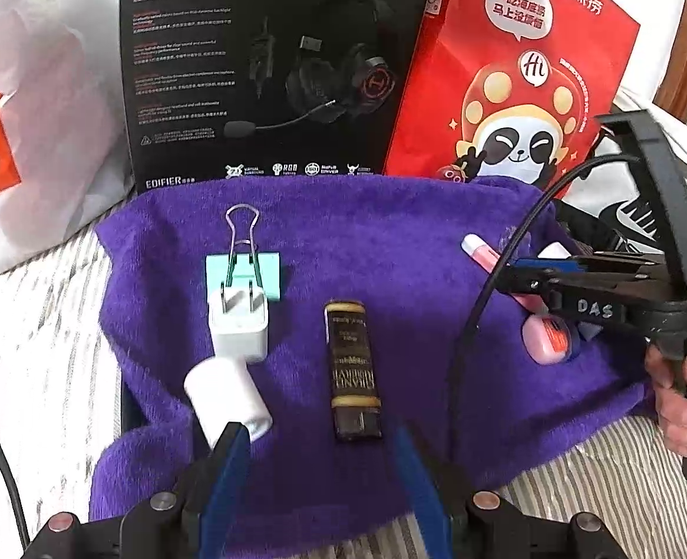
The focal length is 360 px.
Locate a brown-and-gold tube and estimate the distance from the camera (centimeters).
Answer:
(354, 378), 16.4 centimeters

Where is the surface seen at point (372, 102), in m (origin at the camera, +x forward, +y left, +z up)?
(0.259, -0.024, 0.139)

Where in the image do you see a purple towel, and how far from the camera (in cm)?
[377,236], 25.9 cm

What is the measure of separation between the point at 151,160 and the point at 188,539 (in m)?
0.256

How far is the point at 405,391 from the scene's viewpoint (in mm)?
176

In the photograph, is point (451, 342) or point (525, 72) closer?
point (451, 342)

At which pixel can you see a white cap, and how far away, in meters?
[227,395], 0.131 meters

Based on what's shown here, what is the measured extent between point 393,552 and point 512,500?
0.070 meters

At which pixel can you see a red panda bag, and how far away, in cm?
(519, 77), 24.5 cm

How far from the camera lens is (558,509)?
142 millimetres

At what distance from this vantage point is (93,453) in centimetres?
12.5

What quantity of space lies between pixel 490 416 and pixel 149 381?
16.9 centimetres

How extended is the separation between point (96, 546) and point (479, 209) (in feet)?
1.046

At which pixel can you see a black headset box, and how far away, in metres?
[271, 48], 0.207 metres

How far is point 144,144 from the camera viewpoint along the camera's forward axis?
22.4 centimetres

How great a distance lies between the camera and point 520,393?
7.39 inches

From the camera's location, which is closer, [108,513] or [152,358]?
[108,513]

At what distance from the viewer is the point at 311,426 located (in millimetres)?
154

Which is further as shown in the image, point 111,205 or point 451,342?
point 111,205

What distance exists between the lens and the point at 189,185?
21.5 centimetres

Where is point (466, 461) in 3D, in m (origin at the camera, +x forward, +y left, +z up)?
(0.154, -0.062, -0.087)

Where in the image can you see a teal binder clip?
(245, 275)

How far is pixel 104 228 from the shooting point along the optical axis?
187mm
